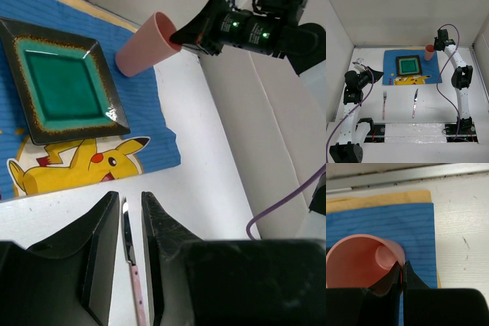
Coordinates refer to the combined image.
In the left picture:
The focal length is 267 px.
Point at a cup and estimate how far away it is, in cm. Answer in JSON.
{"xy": [145, 54], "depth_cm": 53.4}
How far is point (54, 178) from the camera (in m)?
0.400
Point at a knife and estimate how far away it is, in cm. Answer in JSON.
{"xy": [129, 244], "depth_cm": 46.1}
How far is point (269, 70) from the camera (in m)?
0.822
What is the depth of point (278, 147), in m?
0.818
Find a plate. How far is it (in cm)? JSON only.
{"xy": [62, 82], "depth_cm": 46.1}
